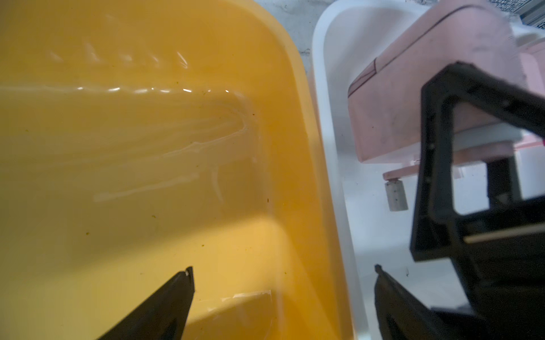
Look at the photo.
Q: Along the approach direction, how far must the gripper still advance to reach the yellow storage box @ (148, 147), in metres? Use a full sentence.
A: Only counting the approach direction, the yellow storage box @ (148, 147) is forward of the fingertip plane by 0.073 m.
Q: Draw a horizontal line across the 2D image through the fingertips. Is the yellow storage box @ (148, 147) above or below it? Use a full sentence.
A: In the 2D image, the yellow storage box @ (148, 147) is above the fingertips.
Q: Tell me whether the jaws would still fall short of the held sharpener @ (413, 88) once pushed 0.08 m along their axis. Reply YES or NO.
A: NO
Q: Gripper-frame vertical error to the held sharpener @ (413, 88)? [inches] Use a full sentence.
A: For the arm to point straight at the held sharpener @ (413, 88), its up/down shift in gripper coordinates is 3.1 in up.
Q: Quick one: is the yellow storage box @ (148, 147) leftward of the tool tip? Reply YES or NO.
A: YES
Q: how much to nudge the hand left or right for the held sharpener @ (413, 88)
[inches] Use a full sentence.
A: The left/right displacement of the held sharpener @ (413, 88) relative to the tool tip is 3.0 in right.
